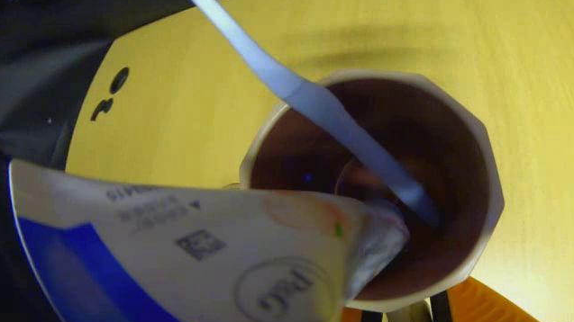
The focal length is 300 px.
Give me the range from the camera to pixel 438,61.
=> 20.5 cm.
What is the direct line distance between pixel 532,279 and pixel 438,61?
=> 21.4 cm.
How far is pixel 532,279 from where the picture was taken?
=> 13.1 cm.
Tell me the distance from the viewpoint to pixel 480,172.
=> 6.5 cm.
what is distance of pixel 465,77 to the camera
=> 19.2 cm.
Who is nearer to the camera, pixel 428,58 or pixel 384,87?
=> Pixel 384,87.
Tell me if pixel 555,69 is nearer to the camera than 10 cm. Return a boolean.
=> False
What is the Euclidean distance between pixel 465,77 and pixel 555,69?
=> 9.3 cm.
